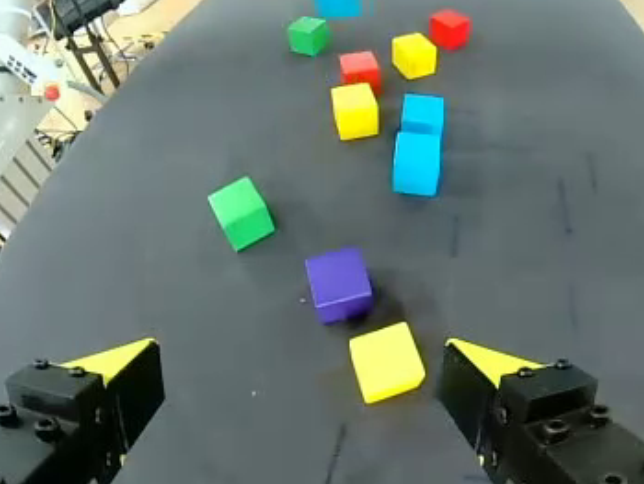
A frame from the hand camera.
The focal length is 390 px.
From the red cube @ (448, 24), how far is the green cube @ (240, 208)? It comes to 27.7 cm.
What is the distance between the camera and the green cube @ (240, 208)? It's about 23.6 cm away.
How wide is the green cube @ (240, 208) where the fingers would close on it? Close to 2.9 cm.
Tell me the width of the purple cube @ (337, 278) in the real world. Best guess: 3.0 cm.
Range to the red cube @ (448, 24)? The camera is 34.2 cm from the red cube @ (448, 24).
